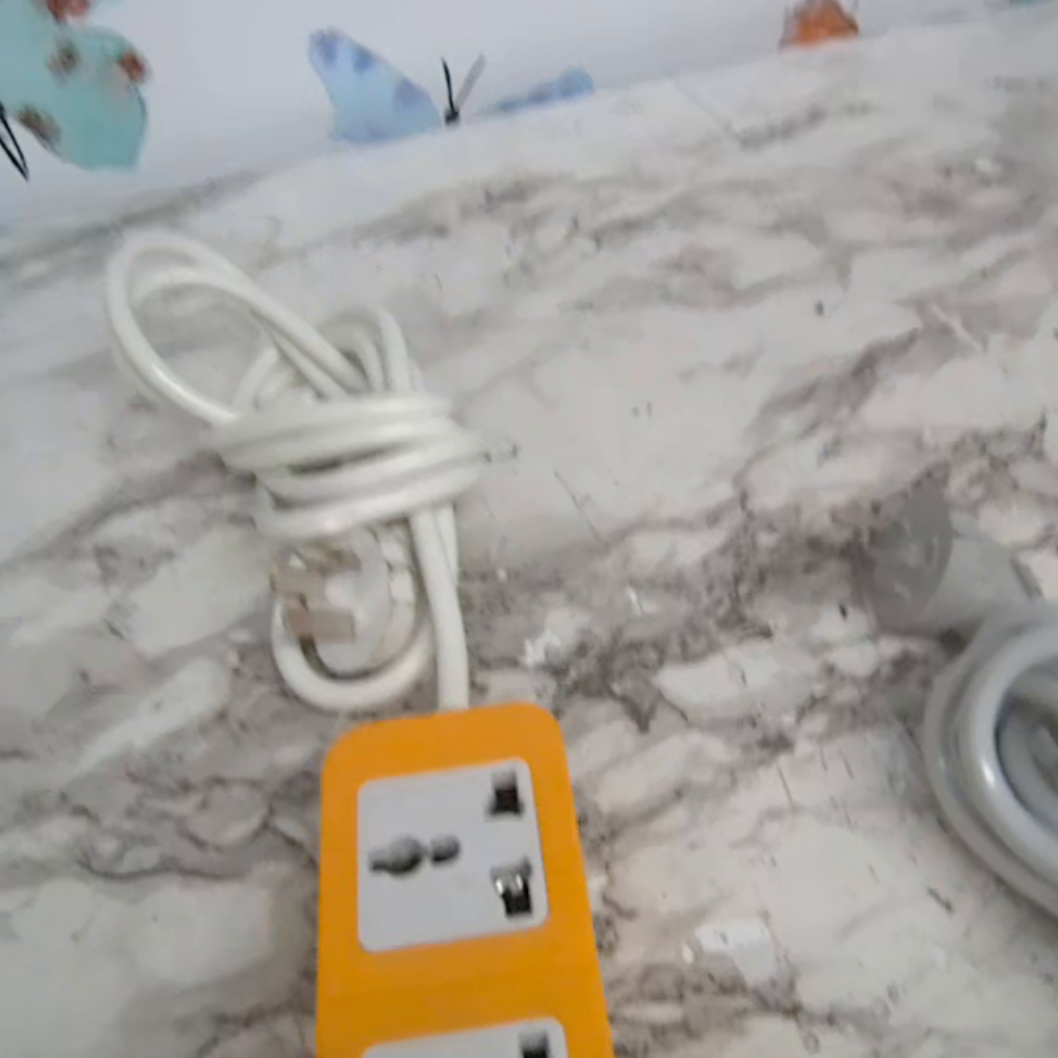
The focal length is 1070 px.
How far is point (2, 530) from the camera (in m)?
0.322
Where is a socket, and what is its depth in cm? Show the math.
Position in the image: (449, 827)
Endpoints: (361, 867), (538, 842)
Span in the image = sqrt((538 - 361)^2 + (867 - 842)^2) = 179 px
Real span: about 3.4 cm
Depth = focal length * real span / span in the image = 1070 * 3.4 / 179 = 20.3 cm
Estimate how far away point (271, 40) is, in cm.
46.3
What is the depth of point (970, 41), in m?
0.523
